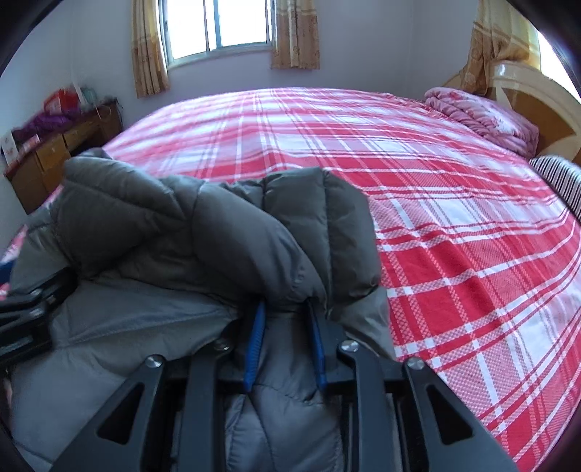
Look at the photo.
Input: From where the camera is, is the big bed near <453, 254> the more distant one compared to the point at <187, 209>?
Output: Yep
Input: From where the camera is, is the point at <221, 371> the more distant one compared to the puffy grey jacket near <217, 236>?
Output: Nope
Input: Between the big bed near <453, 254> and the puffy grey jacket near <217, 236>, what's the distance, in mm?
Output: About 192 mm
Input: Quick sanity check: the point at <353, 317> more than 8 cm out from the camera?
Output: Yep
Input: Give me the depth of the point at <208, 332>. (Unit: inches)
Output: About 3.7 in
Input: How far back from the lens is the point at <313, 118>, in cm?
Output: About 43.3 cm
